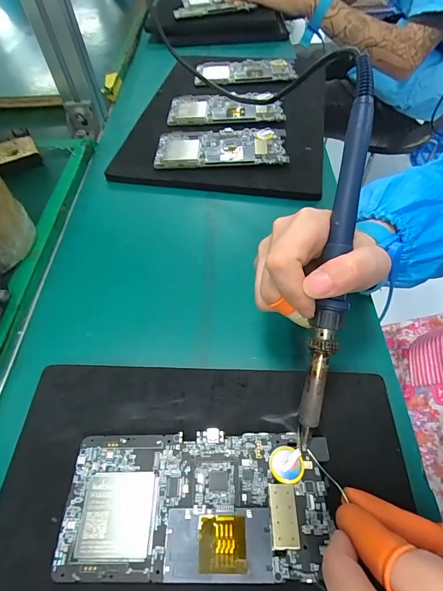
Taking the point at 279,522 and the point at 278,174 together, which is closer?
the point at 279,522

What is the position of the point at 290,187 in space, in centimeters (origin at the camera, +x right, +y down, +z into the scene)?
(7.5, -11.8, 35.5)

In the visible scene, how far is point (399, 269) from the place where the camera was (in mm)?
273

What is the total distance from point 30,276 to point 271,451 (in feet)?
0.821

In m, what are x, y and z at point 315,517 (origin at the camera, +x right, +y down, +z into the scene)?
(0.053, 0.124, 0.183)

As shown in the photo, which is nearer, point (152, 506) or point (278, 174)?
point (152, 506)

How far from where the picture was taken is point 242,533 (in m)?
0.177

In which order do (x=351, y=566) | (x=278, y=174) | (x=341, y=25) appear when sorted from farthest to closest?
(x=341, y=25)
(x=278, y=174)
(x=351, y=566)

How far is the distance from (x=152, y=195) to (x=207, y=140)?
0.102 metres

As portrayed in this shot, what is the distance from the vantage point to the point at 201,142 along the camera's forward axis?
0.403 meters

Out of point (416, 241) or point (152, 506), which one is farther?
point (416, 241)

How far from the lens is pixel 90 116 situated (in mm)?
431

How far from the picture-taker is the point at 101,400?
0.758ft

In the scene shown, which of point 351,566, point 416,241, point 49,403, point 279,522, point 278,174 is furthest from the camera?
point 278,174

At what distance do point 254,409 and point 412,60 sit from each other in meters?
0.764

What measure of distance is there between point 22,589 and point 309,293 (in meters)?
0.222

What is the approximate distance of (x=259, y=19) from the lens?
0.591 m

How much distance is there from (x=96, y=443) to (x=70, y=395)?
0.044m

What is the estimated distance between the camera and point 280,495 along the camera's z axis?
0.611ft

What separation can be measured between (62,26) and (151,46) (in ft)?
1.147

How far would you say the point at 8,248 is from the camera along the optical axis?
284mm

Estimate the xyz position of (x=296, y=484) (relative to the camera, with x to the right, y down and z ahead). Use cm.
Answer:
(4.4, 11.1, 19.2)

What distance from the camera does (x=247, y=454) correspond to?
20.4cm
